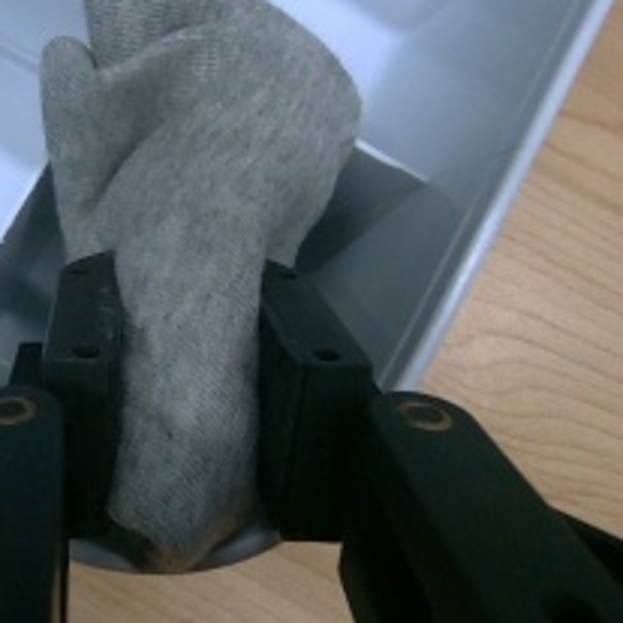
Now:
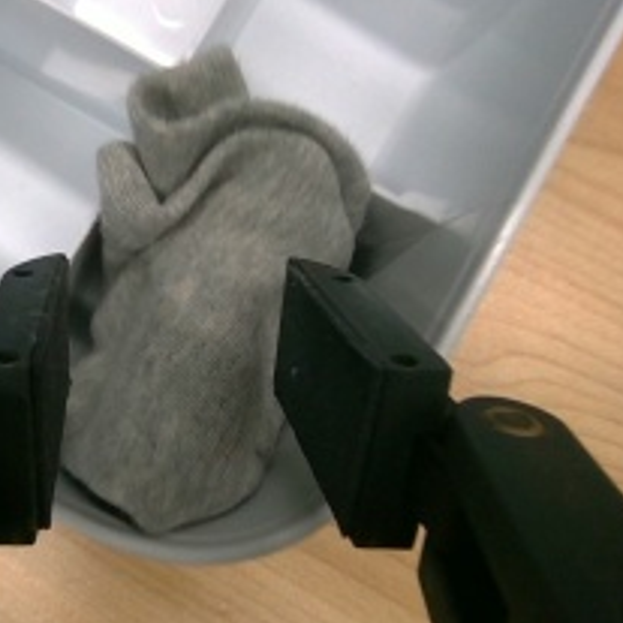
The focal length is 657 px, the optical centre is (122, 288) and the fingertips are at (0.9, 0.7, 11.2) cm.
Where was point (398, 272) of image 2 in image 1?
[380, 238]
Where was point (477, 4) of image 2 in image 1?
out of view
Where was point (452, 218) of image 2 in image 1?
[440, 176]
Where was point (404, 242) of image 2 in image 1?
[386, 204]
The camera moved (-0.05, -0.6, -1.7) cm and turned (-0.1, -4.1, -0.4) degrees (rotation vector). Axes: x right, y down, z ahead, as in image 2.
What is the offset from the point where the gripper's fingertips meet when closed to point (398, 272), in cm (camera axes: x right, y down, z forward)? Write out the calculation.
Match in image 1: (380, 238)
Lens distortion: small
Without the rotation = (380, 238) rotated by (0.1, 4.1, 0.4) degrees = (436, 237)
Parallax in x = 436 - 398 = 38 px
Pixels from centre = 436 - 122 = 314 px
Depth = (focal length * move right - pixels from centre * move ahead) / parallax = (657 * (-0.05) - 314 * (-1.7)) / 38 = (-32.85 - (-533.8)) / 38 = 500.95 / 38 = 13.2 cm
Right of the camera = (x - centre x) * depth / focal length = (398 - 122) * 13.2 / 657 = 5.5 cm
Down from the camera = (y - centre y) * depth / focal length = (272 - 288) * 13.2 / 657 = -0.3 cm
From the fingertips = (right, down, depth) - fingertips = (5.5, -0.3, 13.2) - (0.9, 0.7, 11.2) = (4.6, -1.0, 2.0) cm
If I closed now, would that point be between the fingertips? no
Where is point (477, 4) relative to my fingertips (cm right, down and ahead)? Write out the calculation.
Match in image 1: out of view, so can't triangulate
Depth by eye ~ 17.7 cm
Right of the camera = (x - centre x) * depth / focal length = (477 - 122) * 17.7 / 657 = 9.6 cm
Down from the camera = (y - centre y) * depth / focal length = (4 - 288) * 17.7 / 657 = -7.7 cm
From the fingertips = (right, down, depth) - fingertips = (9.6, -7.7, 17.7) - (0.9, 0.7, 11.2) = (8.7, -8.4, 6.5) cm
If I closed now, would that point be between the fingertips? no
